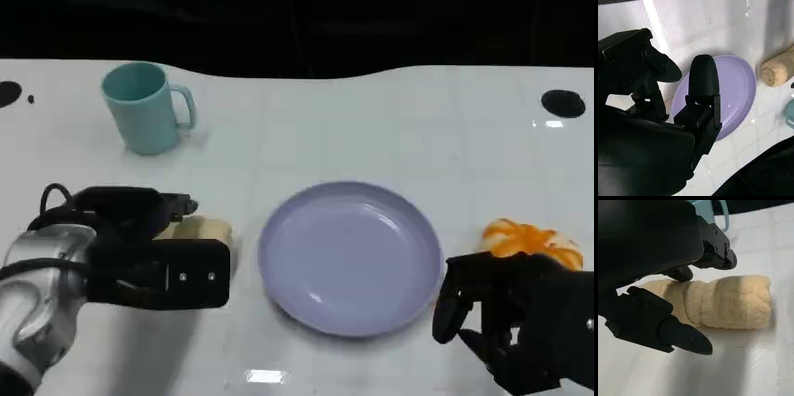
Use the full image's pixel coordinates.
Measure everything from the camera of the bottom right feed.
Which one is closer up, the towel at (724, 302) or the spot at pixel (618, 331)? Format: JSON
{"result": "spot at pixel (618, 331)"}
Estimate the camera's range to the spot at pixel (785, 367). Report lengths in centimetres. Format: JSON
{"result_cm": 15}
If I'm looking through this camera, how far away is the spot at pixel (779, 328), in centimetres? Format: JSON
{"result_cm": 18}
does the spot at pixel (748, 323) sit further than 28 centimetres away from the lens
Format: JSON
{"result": false}
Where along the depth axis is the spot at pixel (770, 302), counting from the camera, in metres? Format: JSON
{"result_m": 0.16}
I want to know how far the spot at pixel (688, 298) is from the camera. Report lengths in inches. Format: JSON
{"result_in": 7}
